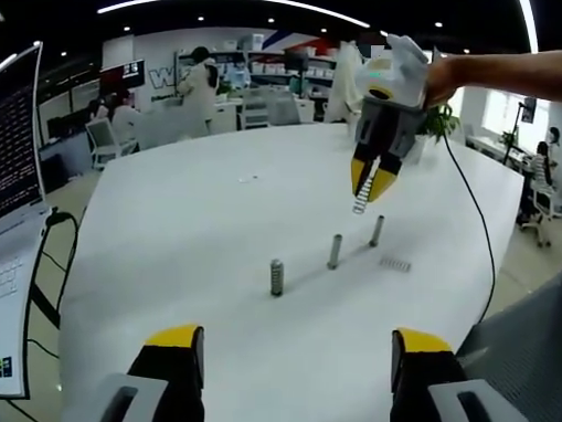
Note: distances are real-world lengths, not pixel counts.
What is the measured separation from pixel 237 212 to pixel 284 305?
24.4 cm

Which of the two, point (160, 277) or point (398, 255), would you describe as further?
point (398, 255)

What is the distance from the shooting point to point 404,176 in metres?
0.692

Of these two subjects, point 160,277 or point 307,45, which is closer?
point 160,277

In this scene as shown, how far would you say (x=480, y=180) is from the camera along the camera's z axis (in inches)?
29.66

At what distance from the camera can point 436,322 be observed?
0.791 ft

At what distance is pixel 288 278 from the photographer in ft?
1.067

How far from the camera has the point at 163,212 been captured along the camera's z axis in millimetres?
477

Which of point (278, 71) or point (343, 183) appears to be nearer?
point (343, 183)

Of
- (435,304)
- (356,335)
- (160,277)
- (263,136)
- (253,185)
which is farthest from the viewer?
(263,136)

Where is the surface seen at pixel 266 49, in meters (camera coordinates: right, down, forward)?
(-0.451, -4.043, 4.827)

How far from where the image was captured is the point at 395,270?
13.17 inches

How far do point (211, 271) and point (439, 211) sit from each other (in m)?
0.546

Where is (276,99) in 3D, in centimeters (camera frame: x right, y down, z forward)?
(-7.8, -138.5, 269.0)

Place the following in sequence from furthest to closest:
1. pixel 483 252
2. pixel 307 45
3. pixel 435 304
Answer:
pixel 307 45 → pixel 483 252 → pixel 435 304

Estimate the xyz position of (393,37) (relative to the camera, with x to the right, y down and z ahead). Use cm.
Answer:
(11.1, -18.6, 17.4)

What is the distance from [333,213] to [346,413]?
1.239 ft

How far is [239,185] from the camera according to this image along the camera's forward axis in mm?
593

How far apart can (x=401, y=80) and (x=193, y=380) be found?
0.903ft

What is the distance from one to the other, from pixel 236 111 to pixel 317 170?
2625mm

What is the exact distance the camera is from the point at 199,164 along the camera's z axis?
743 millimetres

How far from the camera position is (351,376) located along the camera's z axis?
196 millimetres

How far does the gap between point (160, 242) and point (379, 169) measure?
380 mm
